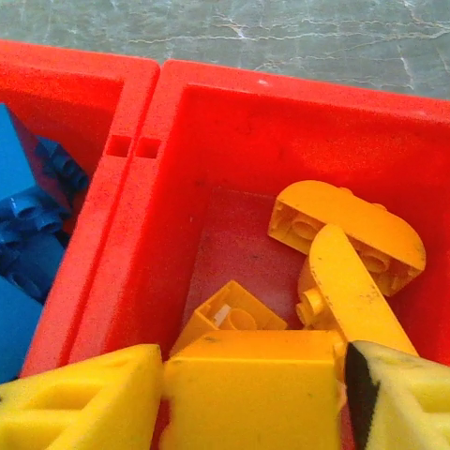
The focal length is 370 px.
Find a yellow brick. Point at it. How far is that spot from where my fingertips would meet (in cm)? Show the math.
Where the fingertips would meet: at (250, 362), depth ≈ 9.4 cm
Yellow brick: at (250, 394), depth ≈ 8.3 cm
Ahead = object depth - fingertip depth = 8.3 - 9.4 = -1.1 cm
Right of the fingertips ≈ 0.0 cm
Down from the fingertips ≈ 0.4 cm
Distance = √(ahead² + right² + down²) = √((-1.1)² + 0.0² + 0.4²) = 1.2 cm
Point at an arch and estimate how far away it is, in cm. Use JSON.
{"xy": [349, 225], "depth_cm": 14.8}
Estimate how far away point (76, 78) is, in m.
0.126
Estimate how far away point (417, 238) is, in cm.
14.9
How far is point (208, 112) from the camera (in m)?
0.129
